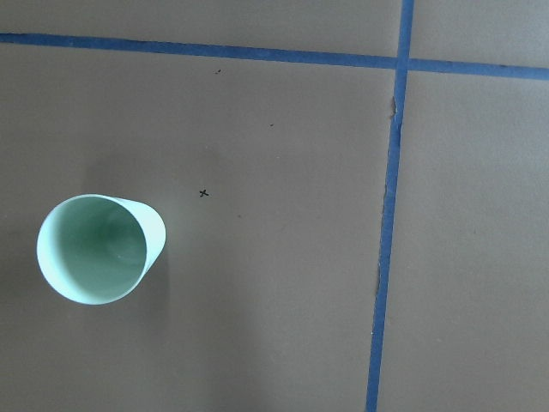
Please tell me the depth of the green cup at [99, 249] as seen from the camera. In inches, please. 13.4in from the camera.
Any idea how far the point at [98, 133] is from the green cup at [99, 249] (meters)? My estimate is 0.101m.
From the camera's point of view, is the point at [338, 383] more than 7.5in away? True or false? True
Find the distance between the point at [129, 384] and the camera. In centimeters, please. The point at [129, 384] sits about 36.3cm away.
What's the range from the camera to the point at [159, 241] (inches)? About 12.7in from the camera.
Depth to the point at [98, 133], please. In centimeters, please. It's 34.7cm away.
